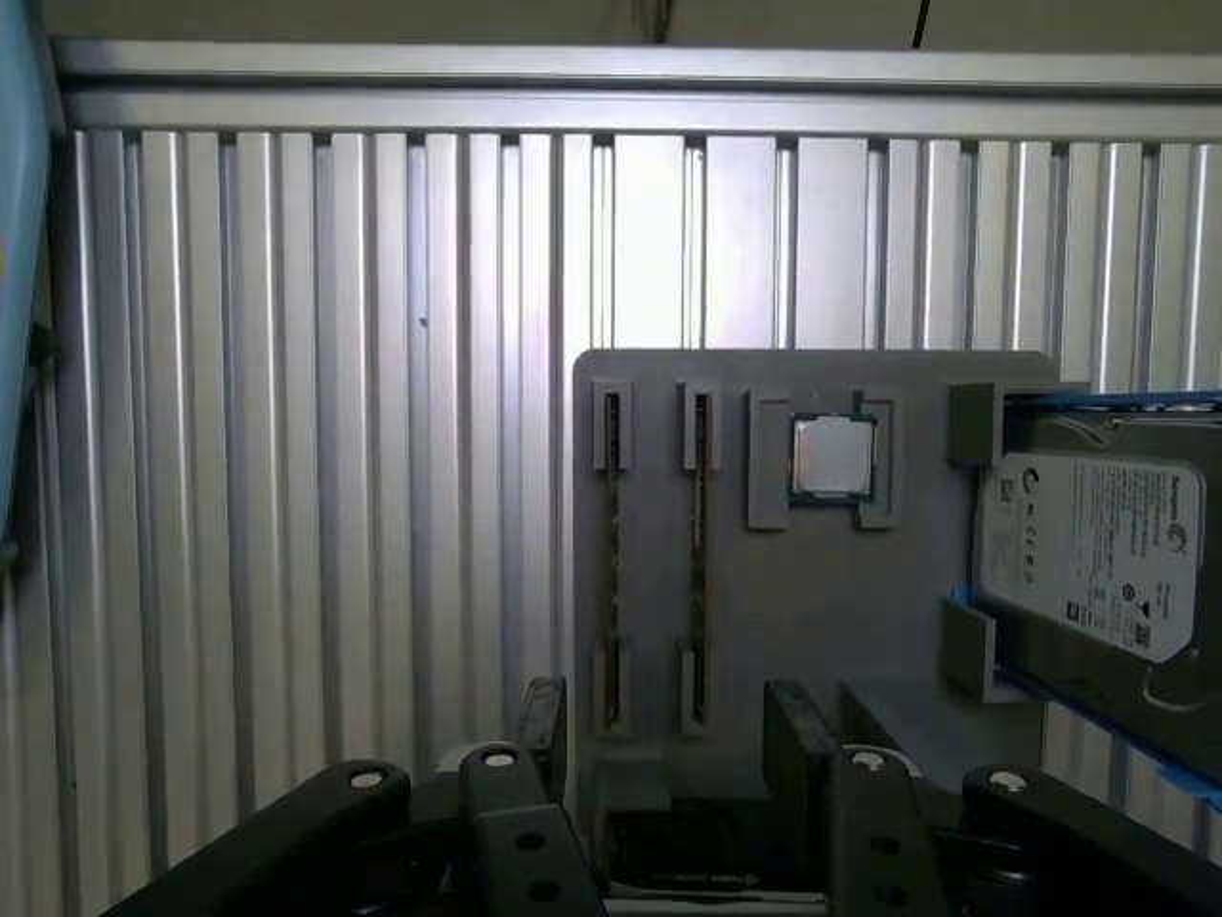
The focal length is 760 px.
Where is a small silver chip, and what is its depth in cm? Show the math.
Location: (833, 444)
Edges: (832, 415), (832, 501)
Apparent span = 501 - 415 = 86 px
Real span: about 3.5 cm
Distance from the camera = focal length * real span / apparent span = 760 * 3.5 / 86 = 30.9 cm
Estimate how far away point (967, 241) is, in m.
0.325
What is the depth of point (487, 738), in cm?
33.1
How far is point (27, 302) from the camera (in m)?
0.287
